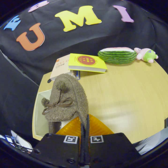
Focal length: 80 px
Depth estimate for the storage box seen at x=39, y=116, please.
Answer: Roughly 0.297 meters from the viewpoint.
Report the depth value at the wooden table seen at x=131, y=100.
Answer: 0.333 meters from the camera.
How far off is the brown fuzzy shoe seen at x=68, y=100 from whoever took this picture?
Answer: The brown fuzzy shoe seen at x=68, y=100 sits about 0.132 meters away.
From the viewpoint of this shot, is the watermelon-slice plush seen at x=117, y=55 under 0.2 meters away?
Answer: No.
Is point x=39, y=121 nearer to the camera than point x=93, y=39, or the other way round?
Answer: Looks like point x=39, y=121.
